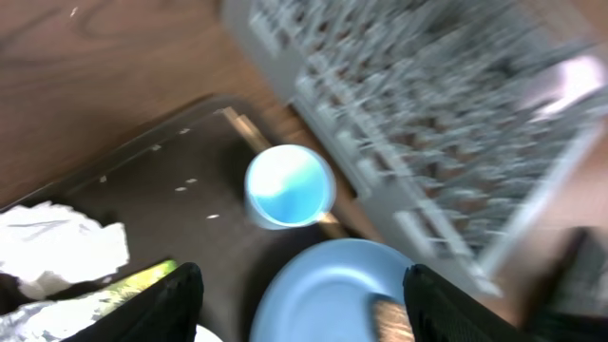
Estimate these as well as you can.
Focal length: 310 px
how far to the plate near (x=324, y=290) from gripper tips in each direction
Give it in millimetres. Right by 20 millimetres, down by 192 millimetres, forward by 175 millimetres.
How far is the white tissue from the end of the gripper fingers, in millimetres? 267 millimetres.
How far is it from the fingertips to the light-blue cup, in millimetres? 240 millimetres.
